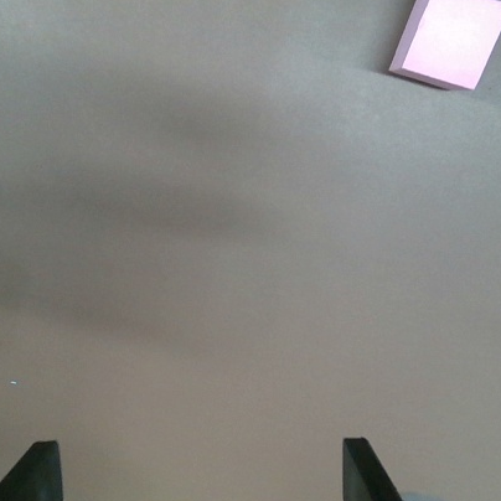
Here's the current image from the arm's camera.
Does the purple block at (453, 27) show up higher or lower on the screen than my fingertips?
In the frame, the purple block at (453, 27) appears higher than the fingertips.
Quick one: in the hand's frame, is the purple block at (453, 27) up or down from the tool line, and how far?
You need 0.219 metres up.
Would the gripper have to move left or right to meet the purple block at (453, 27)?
That's right.
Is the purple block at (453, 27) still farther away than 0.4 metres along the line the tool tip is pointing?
no
